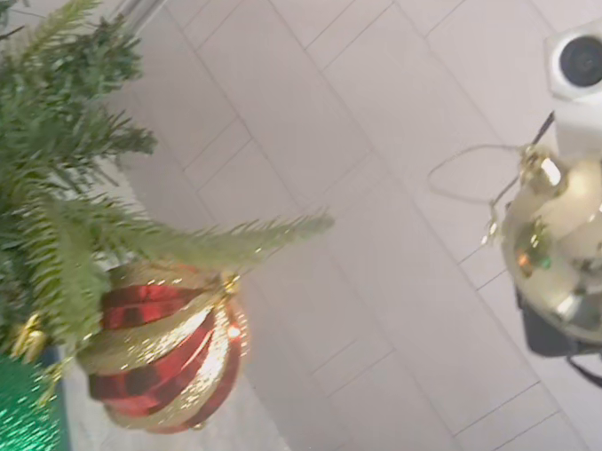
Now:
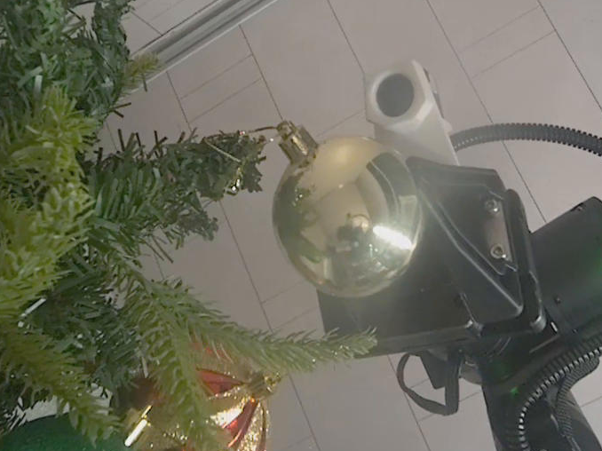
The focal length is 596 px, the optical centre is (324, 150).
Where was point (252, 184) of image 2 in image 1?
[130, 70]
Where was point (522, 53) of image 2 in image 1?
out of view
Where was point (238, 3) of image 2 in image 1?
out of view
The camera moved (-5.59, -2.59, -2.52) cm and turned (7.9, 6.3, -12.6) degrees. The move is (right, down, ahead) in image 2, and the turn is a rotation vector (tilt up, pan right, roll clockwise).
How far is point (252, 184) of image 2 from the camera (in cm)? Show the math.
In image 1: (130, 70)
Lens distortion: small
Without the rotation = (130, 70) rotated by (-7.9, -6.3, 12.6) degrees = (72, 102)
Shift in x = 72 - 252 = -180 px
Pixels from centre = 72 - 324 = -252 px
Depth = (focal length * move right - pixels from centre * move ahead) / shift = (596 * (-5.59) - (-252) * (-2.52)) / (-180) = (-3331.64 - 635.04) / (-180) = -3966.68 / (-180) = 22.0 cm
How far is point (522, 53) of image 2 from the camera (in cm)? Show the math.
In image 1: out of view, so can't triangulate
Estimated depth ~ 75.8 cm
